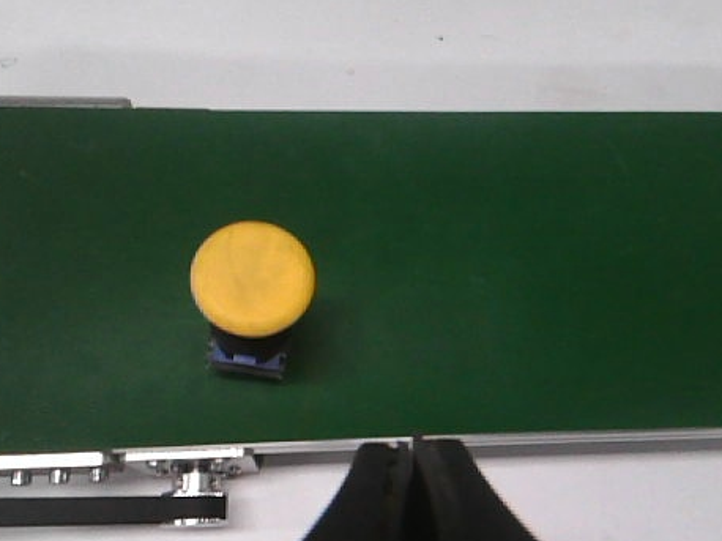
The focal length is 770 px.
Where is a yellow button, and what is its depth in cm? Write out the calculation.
Position in the image: (253, 270)
Edge pixels: (191, 279), (314, 279)
Apparent size = 314 - 191 = 123 px
True size: about 4.0 cm
Depth = focal length * true size / apparent size = 770 * 4.0 / 123 = 25.0 cm
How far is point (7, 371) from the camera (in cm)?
29.8
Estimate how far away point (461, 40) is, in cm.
44.4
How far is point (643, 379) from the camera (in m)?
0.322
